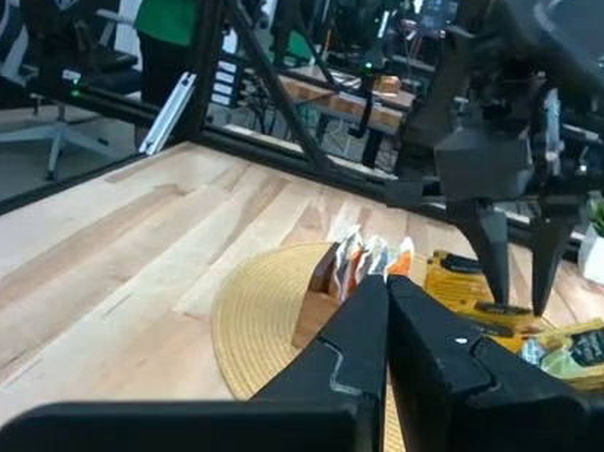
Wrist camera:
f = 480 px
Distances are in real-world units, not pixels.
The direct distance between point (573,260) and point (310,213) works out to 16.9 inches.
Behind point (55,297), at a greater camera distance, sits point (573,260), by 13.6 inches.
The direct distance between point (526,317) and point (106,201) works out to 16.8 inches.
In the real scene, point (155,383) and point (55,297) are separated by 4.5 inches, point to point.
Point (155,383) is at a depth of 12.3 inches.
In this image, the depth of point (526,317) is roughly 13.0 inches.
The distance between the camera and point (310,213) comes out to 25.0 inches.
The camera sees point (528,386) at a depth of 2.2 inches.
